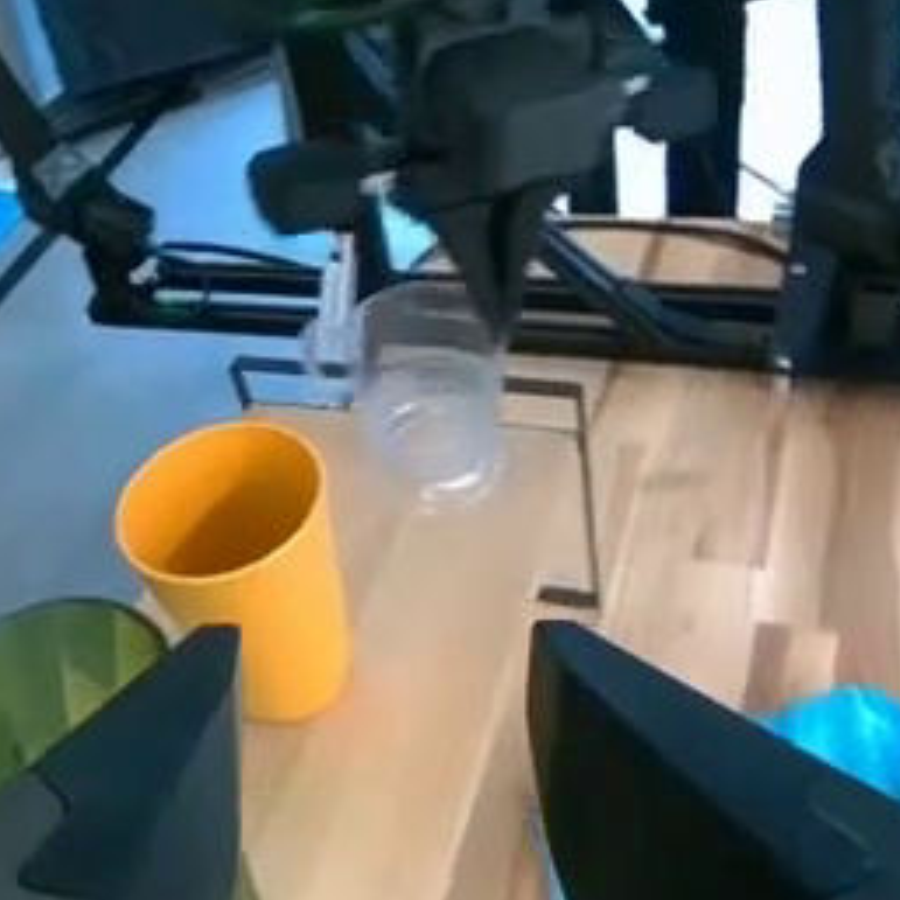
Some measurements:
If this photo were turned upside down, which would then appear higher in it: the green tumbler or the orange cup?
the green tumbler
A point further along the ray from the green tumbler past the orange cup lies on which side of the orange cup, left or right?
right
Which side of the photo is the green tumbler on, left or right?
left
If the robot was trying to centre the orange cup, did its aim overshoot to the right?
yes
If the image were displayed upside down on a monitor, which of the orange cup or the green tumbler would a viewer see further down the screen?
the orange cup
